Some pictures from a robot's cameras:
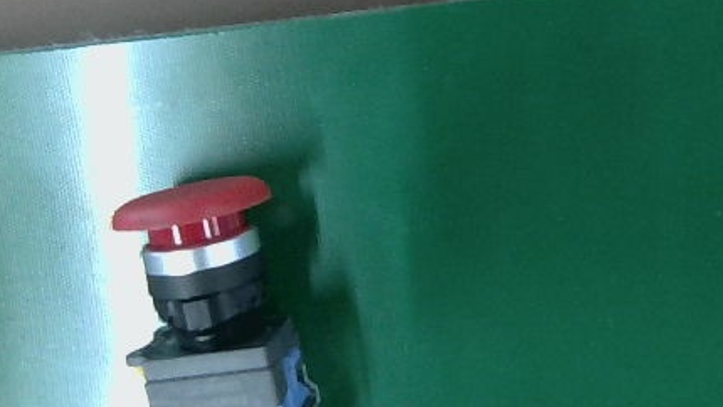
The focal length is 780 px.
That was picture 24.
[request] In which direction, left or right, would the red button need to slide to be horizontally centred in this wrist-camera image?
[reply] right
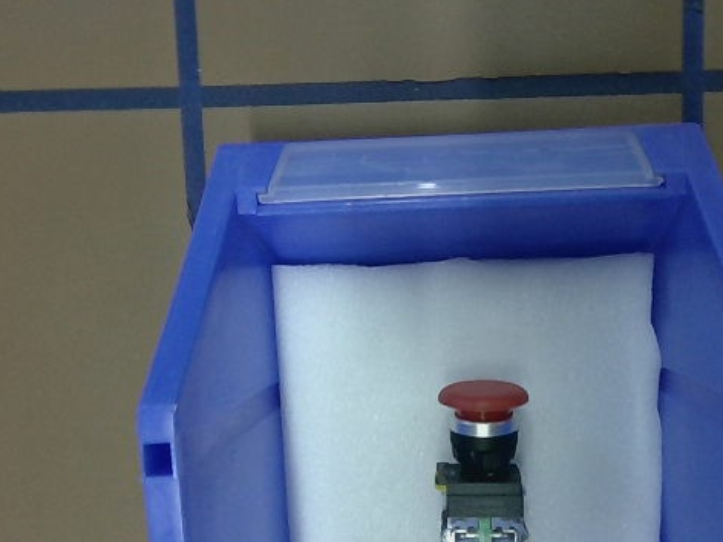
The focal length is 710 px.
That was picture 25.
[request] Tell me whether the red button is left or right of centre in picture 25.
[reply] right
